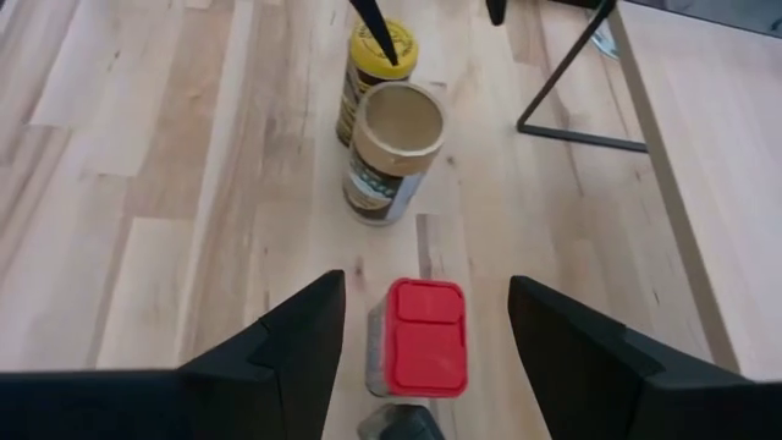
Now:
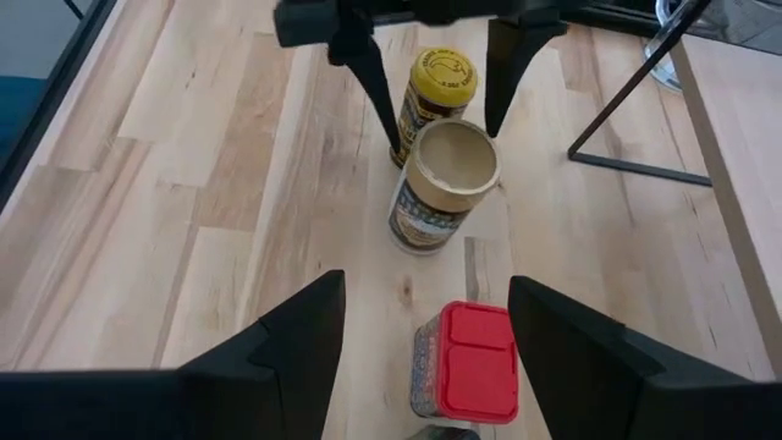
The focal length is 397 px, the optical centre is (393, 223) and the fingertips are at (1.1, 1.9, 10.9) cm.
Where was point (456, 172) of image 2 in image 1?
[403, 134]
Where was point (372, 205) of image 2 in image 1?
[319, 186]
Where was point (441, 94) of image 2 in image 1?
[381, 66]
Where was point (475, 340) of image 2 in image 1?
[423, 316]
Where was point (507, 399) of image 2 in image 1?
[456, 372]
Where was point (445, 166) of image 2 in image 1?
[391, 129]
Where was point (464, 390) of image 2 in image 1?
[413, 367]
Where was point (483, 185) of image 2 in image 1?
[431, 145]
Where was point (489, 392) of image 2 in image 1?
[437, 367]
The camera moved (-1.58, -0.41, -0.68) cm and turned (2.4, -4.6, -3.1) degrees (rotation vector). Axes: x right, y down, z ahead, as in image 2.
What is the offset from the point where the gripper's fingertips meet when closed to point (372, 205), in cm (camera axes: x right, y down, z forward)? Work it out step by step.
Match in image 1: (319, 186)
Lens distortion: small
With the camera's turn undone = (319, 186) rotated by (-2.4, 4.6, 3.1) degrees = (353, 200)
Disparity in x = 353 - 372 = -19 px
Pixels from centre = 353 - 393 = -40 px
Depth = (focal length * move right - pixels from centre * move ahead) / disparity = (397 * (-1.58) - (-40) * (-0.68)) / (-19) = (-627.26 - 27.2) / (-19) = -654.46 / (-19) = 34.4 cm
Right of the camera = (x - centre x) * depth / focal length = (372 - 393) * 34.4 / 397 = -1.8 cm
Down from the camera = (y - centre y) * depth / focal length = (205 - 223) * 34.4 / 397 = -1.6 cm
Offset = (right, down, depth) - fingertips = (-1.8, -1.6, 34.4) - (1.1, 1.9, 10.9) = (-2.9, -3.5, 23.5) cm
If I closed now, would that point be between the fingertips? no
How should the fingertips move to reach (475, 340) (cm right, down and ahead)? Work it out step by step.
Match in image 1: (423, 316)
Lens distortion: small
With the camera's turn undone = (423, 316) rotated by (-2.4, 4.6, 3.1) degrees = (450, 337)
Disparity in x = 450 - 475 = -25 px
Pixels from centre = 450 - 393 = 57 px
Depth = (focal length * move right - pixels from centre * move ahead) / disparity = (397 * (-1.58) - 57 * (-0.68)) / (-25) = (-627.26 - (-38.76)) / (-25) = -588.5 / (-25) = 23.5 cm
Right of the camera = (x - centre x) * depth / focal length = (475 - 393) * 23.5 / 397 = 4.9 cm
Down from the camera = (y - centre y) * depth / focal length = (340 - 223) * 23.5 / 397 = 6.9 cm
Offset = (right, down, depth) - fingertips = (4.9, 6.9, 23.5) - (1.1, 1.9, 10.9) = (3.8, 5.0, 12.6) cm
If I closed now, would that point be between the fingertips? no
